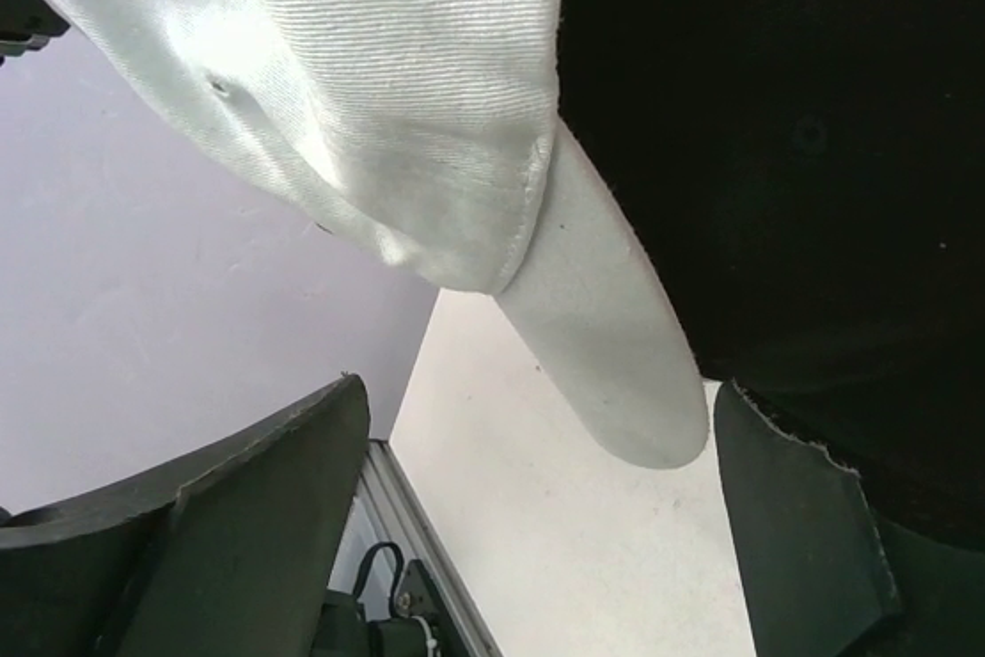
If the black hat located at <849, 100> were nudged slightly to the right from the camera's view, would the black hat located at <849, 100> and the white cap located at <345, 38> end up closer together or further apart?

further apart

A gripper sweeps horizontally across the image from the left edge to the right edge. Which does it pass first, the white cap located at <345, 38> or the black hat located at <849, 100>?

the white cap

